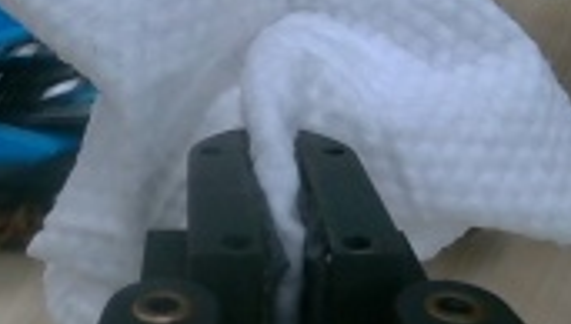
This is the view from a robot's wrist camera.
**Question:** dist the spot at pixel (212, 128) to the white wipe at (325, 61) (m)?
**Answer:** My estimate is 0.021 metres.

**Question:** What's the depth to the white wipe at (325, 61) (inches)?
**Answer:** Estimated at 4.2 inches.

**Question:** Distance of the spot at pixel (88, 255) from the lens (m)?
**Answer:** 0.120 metres or so.

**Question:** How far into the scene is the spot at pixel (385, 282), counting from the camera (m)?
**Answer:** Approximately 0.077 metres.

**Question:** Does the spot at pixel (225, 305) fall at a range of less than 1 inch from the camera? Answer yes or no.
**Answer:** No

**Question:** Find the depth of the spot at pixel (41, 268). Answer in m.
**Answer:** Around 0.169 metres.

